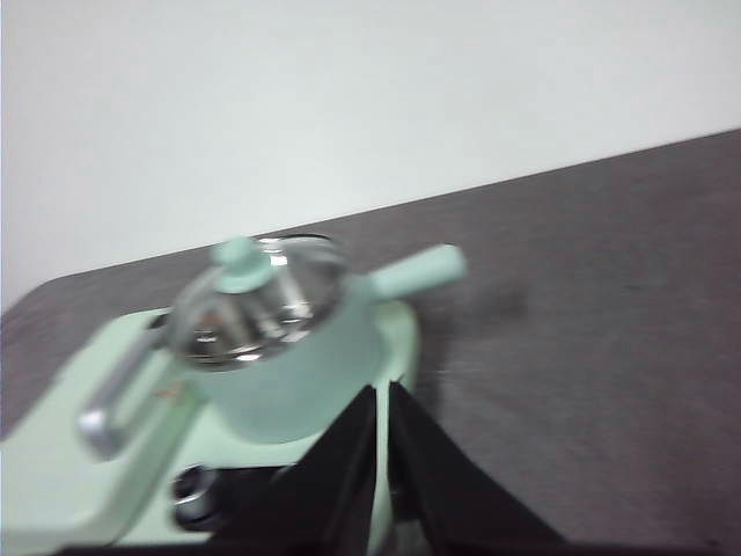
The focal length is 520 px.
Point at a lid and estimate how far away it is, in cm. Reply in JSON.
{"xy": [269, 290], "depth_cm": 38.8}
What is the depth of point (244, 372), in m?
0.35
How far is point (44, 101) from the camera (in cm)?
79.5
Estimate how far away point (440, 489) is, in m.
0.08
